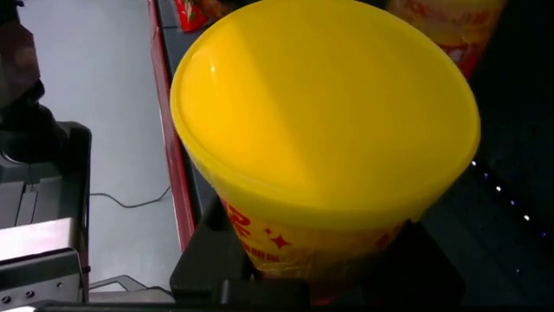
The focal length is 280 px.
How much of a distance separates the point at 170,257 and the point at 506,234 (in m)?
1.275

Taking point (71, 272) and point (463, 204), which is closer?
point (463, 204)

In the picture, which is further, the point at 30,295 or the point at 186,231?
the point at 30,295

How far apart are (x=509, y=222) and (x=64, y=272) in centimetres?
60.0

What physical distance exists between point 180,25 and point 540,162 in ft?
1.825

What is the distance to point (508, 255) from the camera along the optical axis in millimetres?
278

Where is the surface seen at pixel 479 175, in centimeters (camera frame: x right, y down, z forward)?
(22.1, 2.0, 30.3)

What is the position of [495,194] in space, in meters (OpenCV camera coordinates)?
(0.228, 0.039, 0.289)

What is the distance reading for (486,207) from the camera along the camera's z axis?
0.967 feet

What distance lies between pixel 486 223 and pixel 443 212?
4.1 centimetres

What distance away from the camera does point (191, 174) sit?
1.055 feet

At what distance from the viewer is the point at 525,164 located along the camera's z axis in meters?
0.265

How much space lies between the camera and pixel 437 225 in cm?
31.2

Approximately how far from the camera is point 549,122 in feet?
0.792

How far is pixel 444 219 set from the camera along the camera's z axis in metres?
0.318

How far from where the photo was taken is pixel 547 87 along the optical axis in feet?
0.780

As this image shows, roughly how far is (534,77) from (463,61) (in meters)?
0.119

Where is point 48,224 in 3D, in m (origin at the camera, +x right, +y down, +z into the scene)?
(-0.365, 0.110, 0.451)

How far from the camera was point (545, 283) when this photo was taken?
0.834 feet

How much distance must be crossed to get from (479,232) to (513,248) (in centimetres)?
3.1

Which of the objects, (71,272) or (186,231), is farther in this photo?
(71,272)
